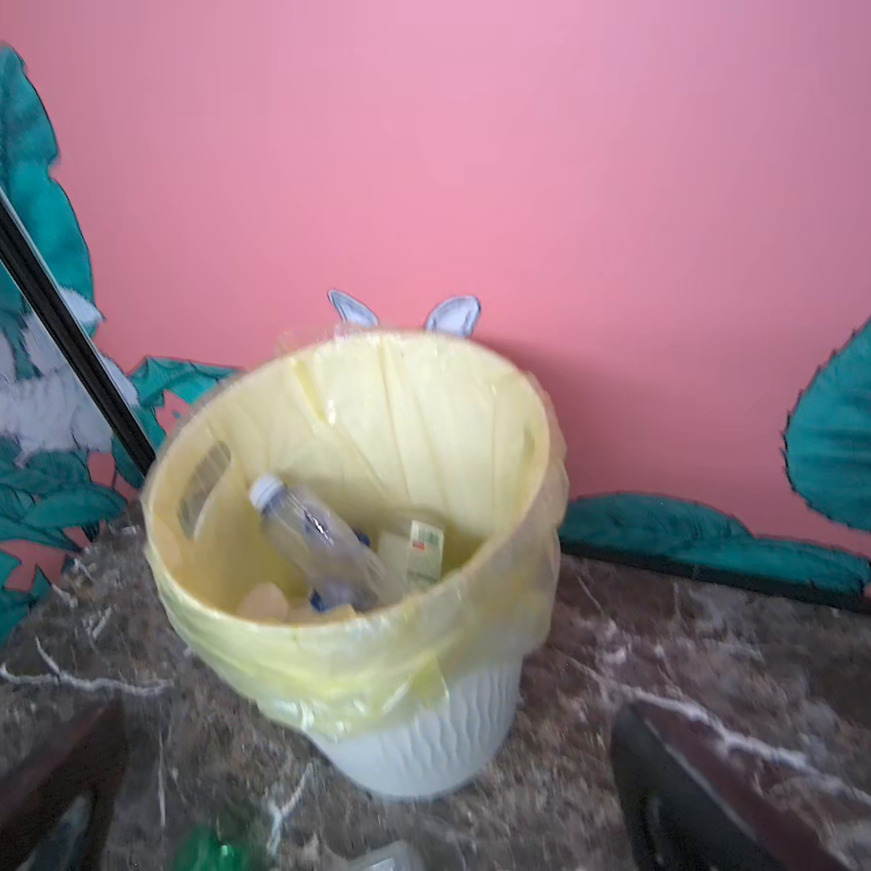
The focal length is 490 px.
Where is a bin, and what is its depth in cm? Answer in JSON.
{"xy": [403, 422], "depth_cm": 45.1}
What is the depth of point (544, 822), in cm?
39.8
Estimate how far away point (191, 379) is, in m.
0.72
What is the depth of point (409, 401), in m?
0.44
